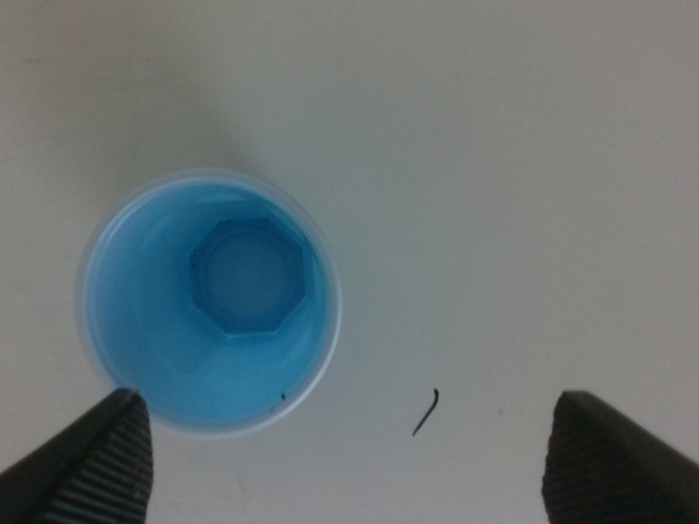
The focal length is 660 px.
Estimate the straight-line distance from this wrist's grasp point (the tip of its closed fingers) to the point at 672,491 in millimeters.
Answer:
53

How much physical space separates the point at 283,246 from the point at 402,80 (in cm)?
7.7

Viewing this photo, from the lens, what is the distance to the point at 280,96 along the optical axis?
0.248 metres

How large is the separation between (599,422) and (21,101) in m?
0.232

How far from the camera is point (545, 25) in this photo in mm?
251

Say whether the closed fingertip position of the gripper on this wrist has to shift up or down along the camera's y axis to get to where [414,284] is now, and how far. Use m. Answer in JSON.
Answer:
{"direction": "up", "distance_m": 0.024}

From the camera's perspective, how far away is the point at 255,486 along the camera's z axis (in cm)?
25.3

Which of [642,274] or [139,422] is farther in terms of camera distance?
[642,274]

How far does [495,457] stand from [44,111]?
217 mm

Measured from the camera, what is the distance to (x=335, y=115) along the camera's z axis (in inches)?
9.79

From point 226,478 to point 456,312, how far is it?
0.109m

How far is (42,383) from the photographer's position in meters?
0.248

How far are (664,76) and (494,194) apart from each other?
0.075 m

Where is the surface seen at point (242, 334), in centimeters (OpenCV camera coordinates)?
(-4.1, 2.7, 24.8)

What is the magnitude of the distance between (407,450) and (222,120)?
14.4 cm

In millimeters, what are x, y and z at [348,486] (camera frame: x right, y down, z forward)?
(0, 87, 254)

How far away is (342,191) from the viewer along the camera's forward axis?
0.250 meters

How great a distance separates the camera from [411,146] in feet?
0.821

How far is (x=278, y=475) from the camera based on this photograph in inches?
9.96

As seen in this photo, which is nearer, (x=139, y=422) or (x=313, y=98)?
(x=139, y=422)

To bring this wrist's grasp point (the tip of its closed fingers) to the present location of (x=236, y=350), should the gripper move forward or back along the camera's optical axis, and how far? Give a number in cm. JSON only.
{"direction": "forward", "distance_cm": 11.9}

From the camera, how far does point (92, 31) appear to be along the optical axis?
245mm

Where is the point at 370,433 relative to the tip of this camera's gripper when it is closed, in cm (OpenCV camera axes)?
(0.9, 3.3, 13.5)

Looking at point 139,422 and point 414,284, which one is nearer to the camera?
point 139,422

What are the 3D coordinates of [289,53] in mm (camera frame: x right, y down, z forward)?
(-23, -79, 247)
